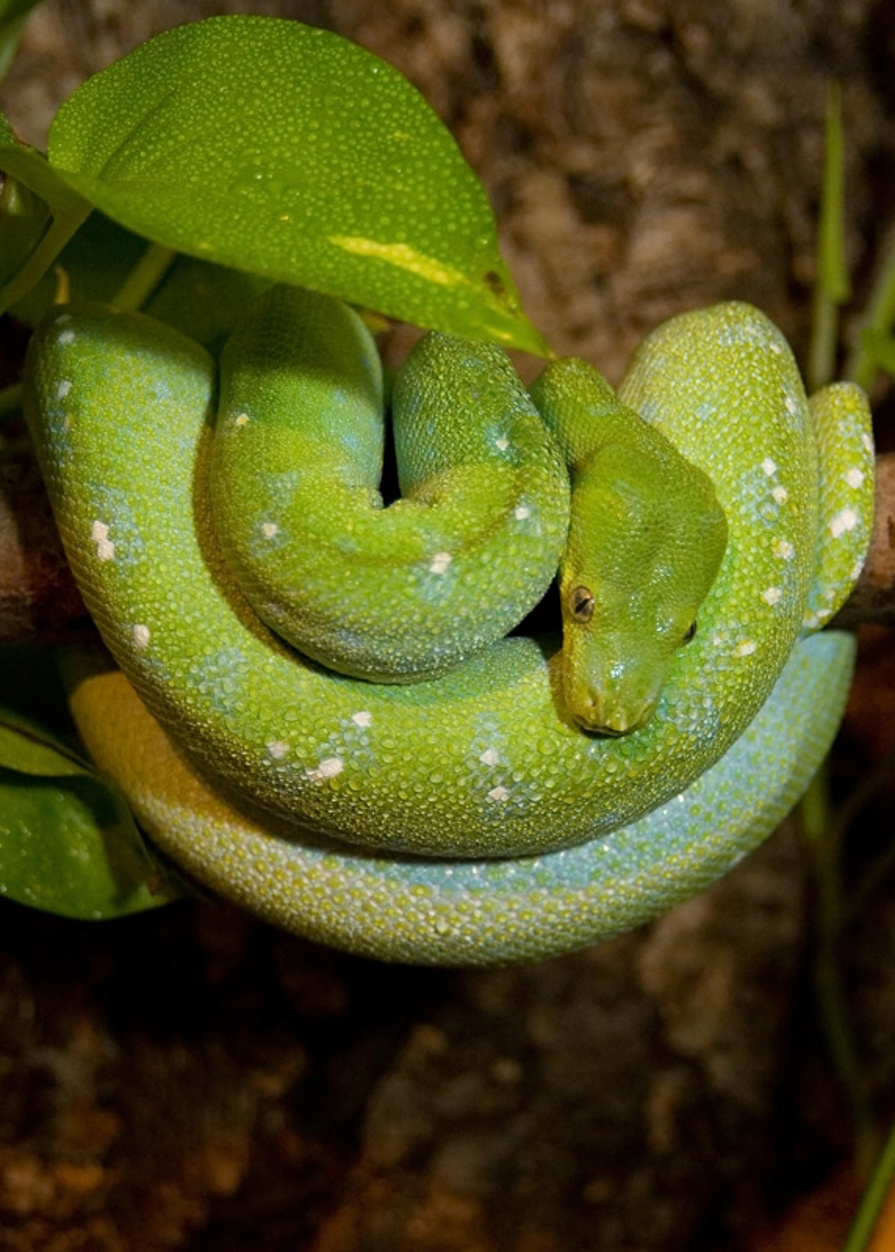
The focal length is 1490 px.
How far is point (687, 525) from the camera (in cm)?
32.6
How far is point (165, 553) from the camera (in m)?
0.319
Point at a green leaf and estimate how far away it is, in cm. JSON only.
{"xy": [293, 169], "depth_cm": 27.0}
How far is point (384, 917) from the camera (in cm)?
36.0
